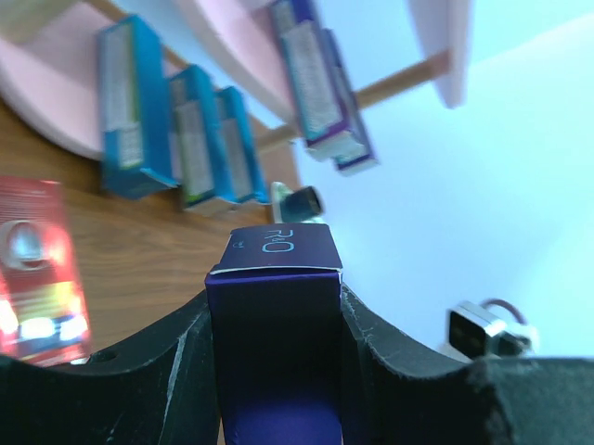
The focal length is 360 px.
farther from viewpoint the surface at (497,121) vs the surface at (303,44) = surface at (497,121)
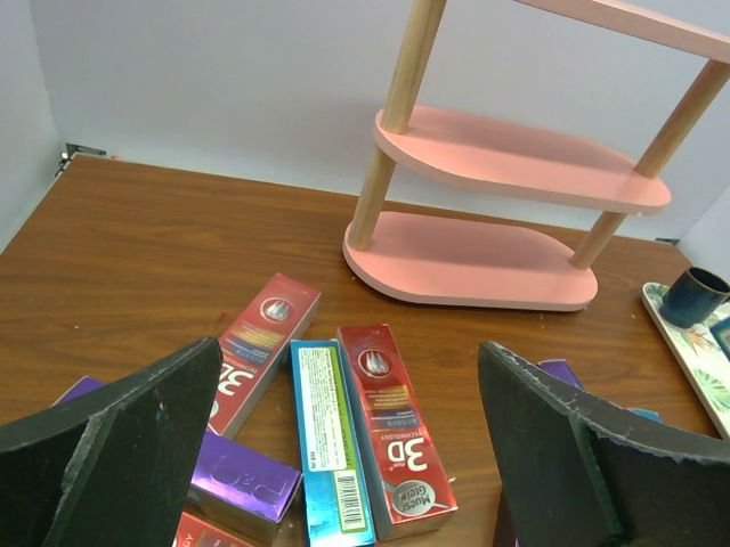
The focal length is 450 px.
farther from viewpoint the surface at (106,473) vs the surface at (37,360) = surface at (37,360)
